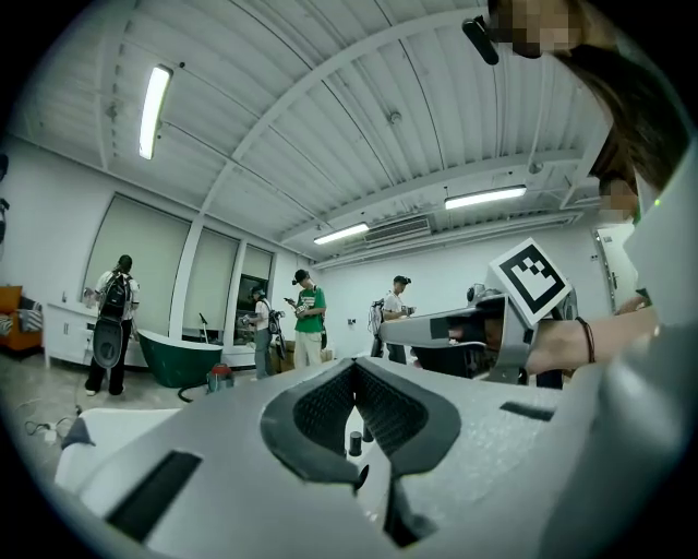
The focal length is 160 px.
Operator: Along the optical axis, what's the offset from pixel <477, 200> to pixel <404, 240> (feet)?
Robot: 4.6 feet
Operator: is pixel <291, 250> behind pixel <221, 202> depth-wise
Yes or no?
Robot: yes
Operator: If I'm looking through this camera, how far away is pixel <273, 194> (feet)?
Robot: 7.7 feet
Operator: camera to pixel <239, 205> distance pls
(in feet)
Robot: 8.2 feet
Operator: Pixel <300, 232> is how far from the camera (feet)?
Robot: 10.4 feet
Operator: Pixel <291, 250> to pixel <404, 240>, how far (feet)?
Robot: 9.1 feet
